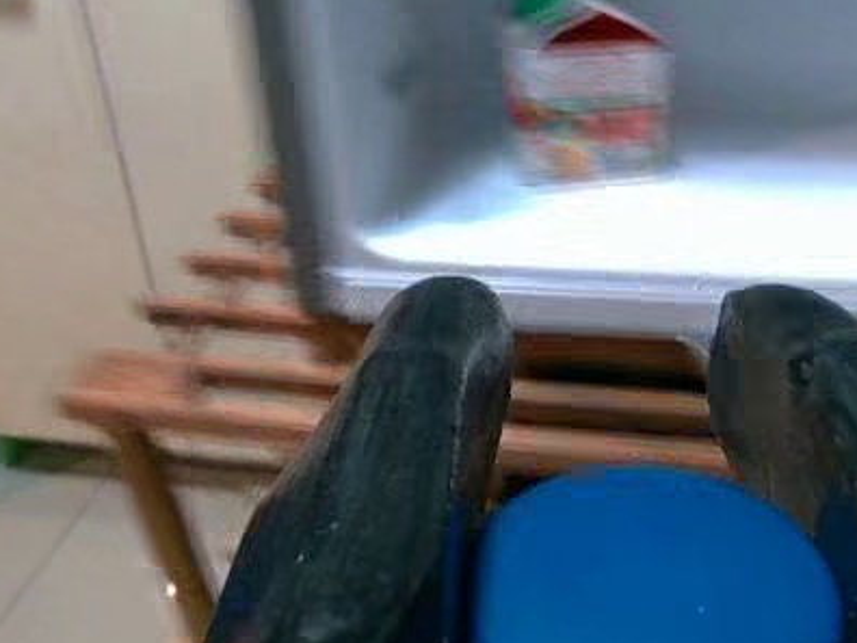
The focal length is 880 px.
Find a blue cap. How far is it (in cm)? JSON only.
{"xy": [654, 628], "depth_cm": 6.1}
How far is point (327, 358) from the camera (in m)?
0.409
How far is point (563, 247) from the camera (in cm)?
39.1
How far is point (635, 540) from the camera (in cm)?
6.7
